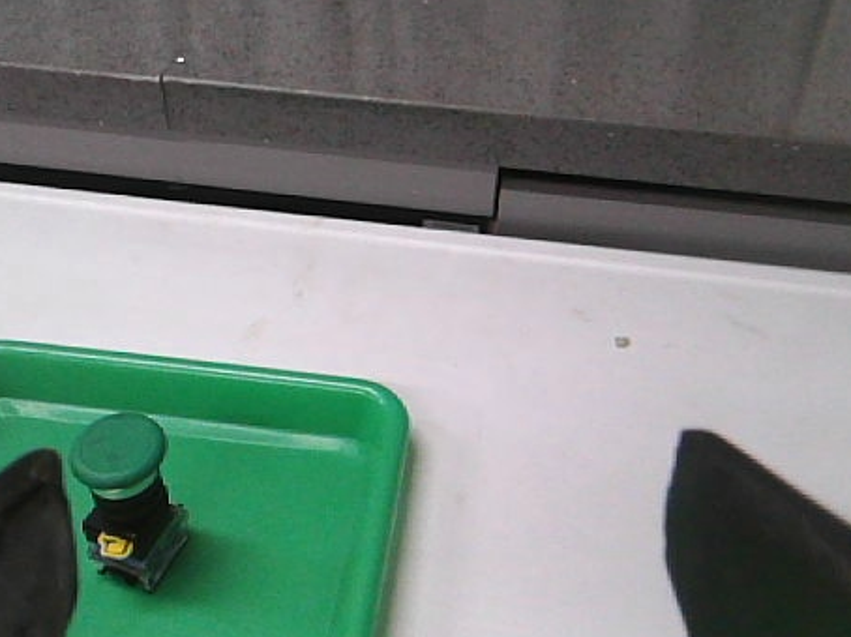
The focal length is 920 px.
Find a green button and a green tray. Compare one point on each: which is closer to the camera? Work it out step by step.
Green button: at (119, 452), depth ≈ 37.2 cm
Green tray: at (285, 461), depth ≈ 46.5 cm
Compare the depths: 37.2 < 46.5
Answer: green button
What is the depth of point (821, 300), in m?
0.563
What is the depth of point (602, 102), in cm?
57.0
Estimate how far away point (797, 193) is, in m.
0.553
